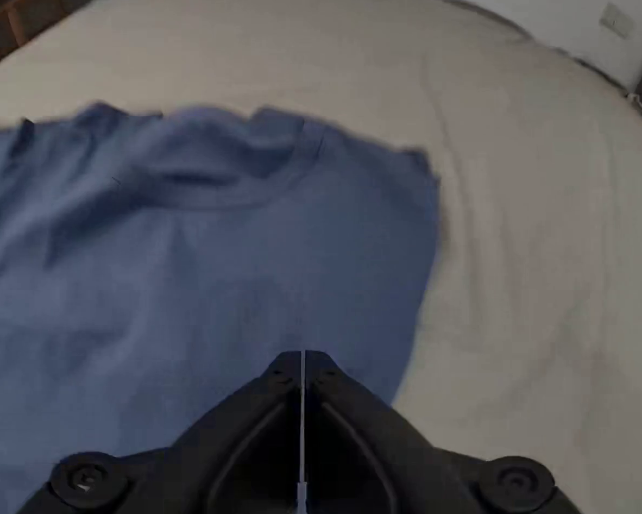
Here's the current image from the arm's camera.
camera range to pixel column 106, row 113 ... 23 cm
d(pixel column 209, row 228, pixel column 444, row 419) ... 19 cm
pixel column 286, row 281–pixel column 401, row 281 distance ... 7 cm
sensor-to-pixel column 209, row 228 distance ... 20 cm
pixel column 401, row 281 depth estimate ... 20 cm
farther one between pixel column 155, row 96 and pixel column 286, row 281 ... Pixel column 155, row 96
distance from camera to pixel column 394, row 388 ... 16 cm
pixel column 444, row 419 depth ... 16 cm
